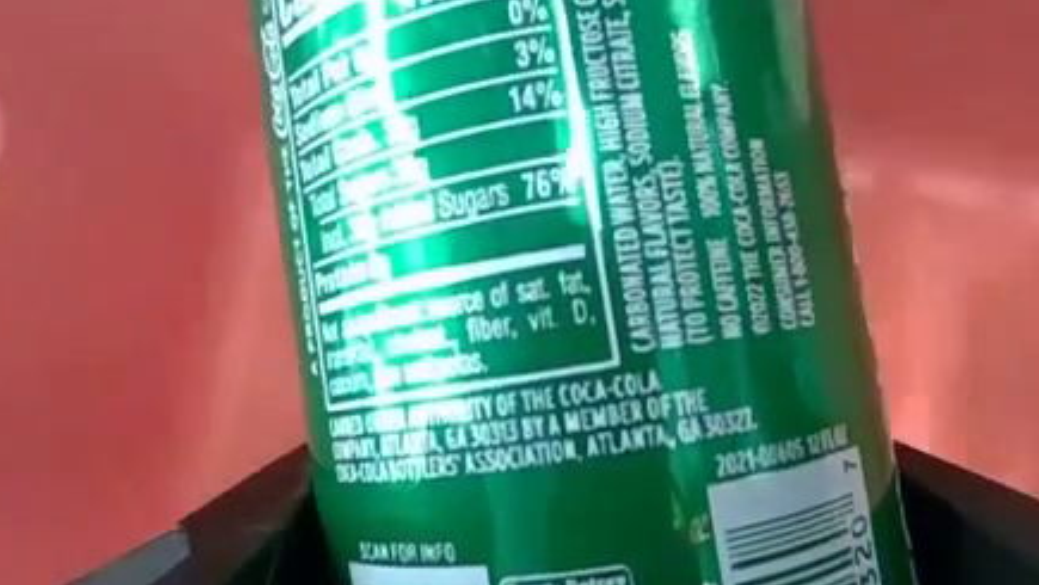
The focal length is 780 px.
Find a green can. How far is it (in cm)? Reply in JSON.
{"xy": [572, 309], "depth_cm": 6.9}
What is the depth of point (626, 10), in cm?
7.1
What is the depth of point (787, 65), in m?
0.079
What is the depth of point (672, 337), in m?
0.070
